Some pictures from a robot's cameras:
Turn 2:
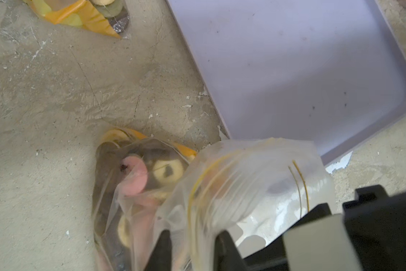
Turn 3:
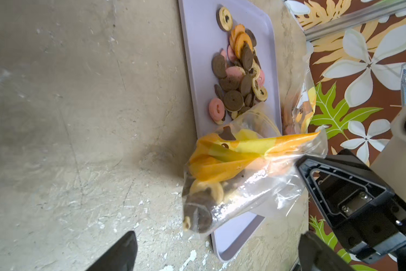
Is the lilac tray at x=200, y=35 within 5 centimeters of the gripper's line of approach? no
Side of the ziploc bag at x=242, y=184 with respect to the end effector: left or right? right
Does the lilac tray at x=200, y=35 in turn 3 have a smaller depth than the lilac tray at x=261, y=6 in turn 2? yes
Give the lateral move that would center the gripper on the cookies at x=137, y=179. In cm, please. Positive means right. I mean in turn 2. -4.8
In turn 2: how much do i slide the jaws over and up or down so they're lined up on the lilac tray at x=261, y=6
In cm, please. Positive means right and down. (8.7, -5.6)
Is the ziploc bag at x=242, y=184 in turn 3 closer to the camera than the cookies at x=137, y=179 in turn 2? yes
